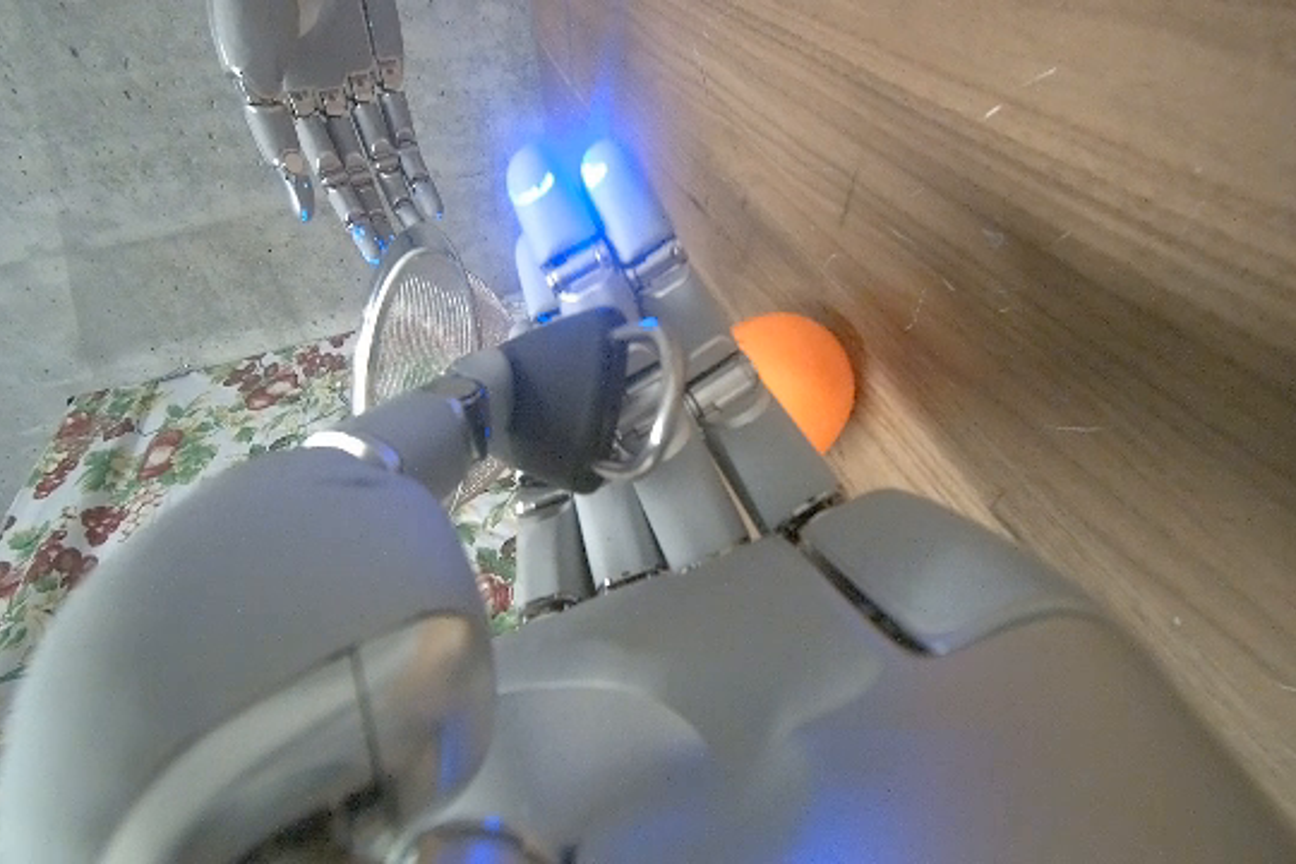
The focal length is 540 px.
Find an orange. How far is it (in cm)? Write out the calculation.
Position in the image: (790, 346)
Edges: (764, 315), (846, 420)
Apparent size = √((846 − 764)² + (420 − 315)²) = 133 px
Actual size ≈ 6.0 cm
Depth = focal length × actual size ÷ apparent size = 540 × 6.0 ÷ 133 = 24.4 cm
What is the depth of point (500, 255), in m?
1.03
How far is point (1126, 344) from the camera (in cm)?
14.8
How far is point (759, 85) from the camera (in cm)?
28.5
